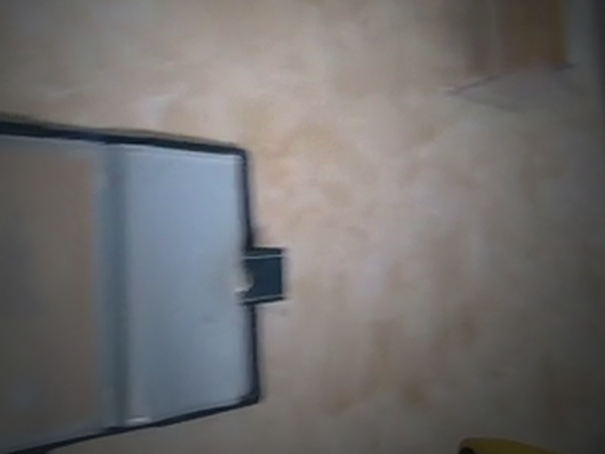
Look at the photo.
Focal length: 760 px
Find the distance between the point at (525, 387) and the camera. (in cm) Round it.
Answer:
Roughly 51 centimeters
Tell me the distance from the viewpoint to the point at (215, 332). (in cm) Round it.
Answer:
Roughly 28 centimeters
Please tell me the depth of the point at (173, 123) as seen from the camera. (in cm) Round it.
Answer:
Roughly 29 centimeters
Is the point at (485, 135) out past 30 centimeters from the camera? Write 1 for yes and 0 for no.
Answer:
1
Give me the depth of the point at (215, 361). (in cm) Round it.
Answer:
Roughly 28 centimeters
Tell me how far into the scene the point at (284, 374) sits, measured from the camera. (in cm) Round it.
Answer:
Roughly 33 centimeters
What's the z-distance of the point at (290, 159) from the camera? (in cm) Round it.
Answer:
Roughly 34 centimeters
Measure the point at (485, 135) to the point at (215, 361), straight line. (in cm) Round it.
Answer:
Roughly 28 centimeters
